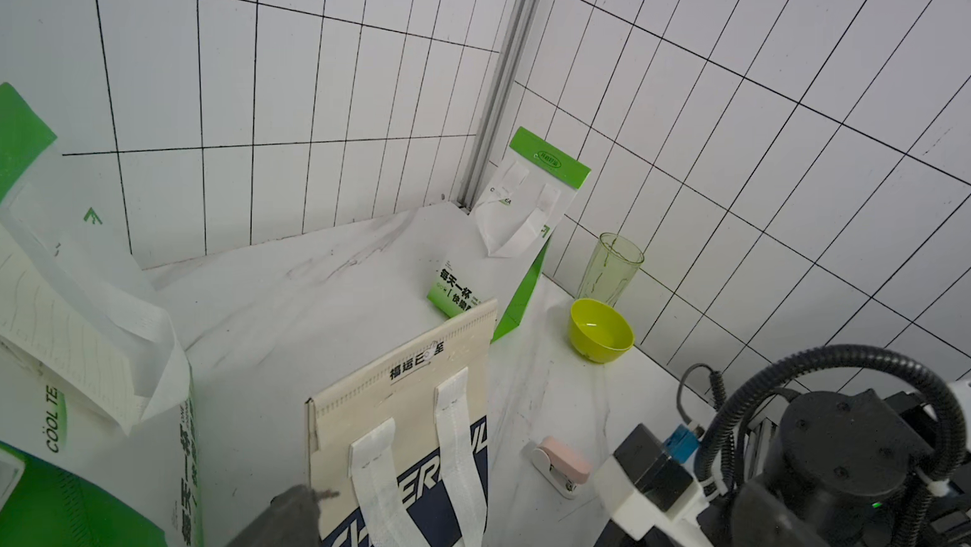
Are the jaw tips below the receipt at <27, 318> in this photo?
yes

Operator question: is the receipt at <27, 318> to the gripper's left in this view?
yes

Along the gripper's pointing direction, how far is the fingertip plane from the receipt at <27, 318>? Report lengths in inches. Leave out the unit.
4.1

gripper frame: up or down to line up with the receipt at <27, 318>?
down

